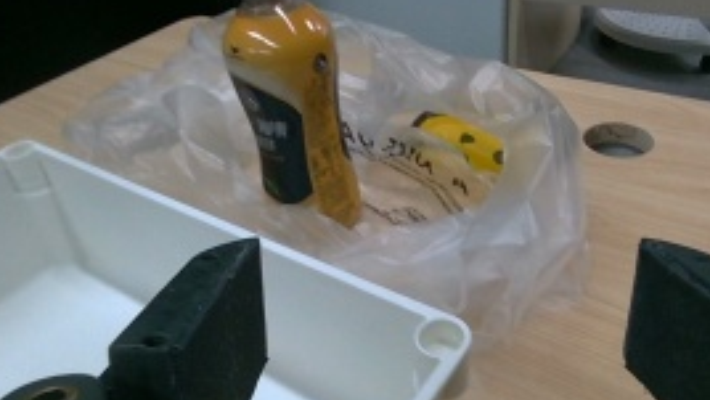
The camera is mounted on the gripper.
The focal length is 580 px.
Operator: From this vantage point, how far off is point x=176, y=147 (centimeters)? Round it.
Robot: About 32 cm
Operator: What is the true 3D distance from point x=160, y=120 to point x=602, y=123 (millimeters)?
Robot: About 319 mm
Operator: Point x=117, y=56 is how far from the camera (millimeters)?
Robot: About 674 mm
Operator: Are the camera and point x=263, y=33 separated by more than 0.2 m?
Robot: Yep
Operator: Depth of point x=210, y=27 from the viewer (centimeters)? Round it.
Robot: About 43 cm
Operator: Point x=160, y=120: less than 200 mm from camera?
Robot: Nope
